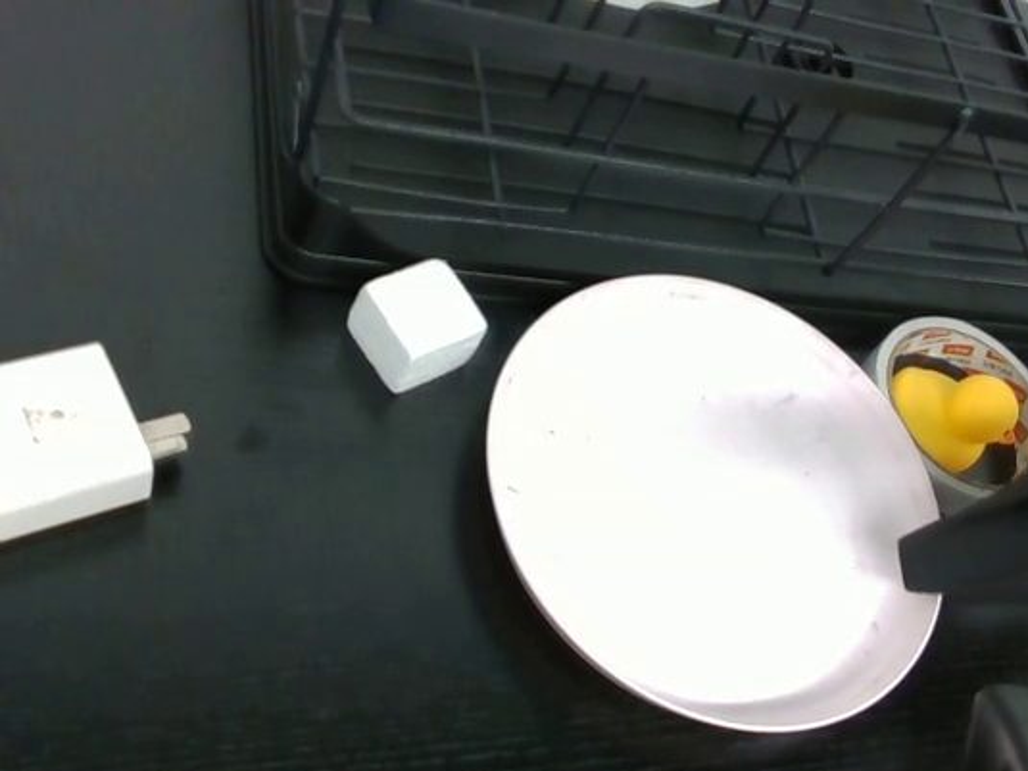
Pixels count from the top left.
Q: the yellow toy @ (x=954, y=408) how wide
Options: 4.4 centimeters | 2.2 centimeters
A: 4.4 centimeters
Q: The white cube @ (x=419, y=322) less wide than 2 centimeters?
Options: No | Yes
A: No
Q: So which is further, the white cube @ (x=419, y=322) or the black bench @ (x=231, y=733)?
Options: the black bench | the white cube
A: the white cube
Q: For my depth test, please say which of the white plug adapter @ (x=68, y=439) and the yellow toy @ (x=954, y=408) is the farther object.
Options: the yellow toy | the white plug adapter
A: the yellow toy
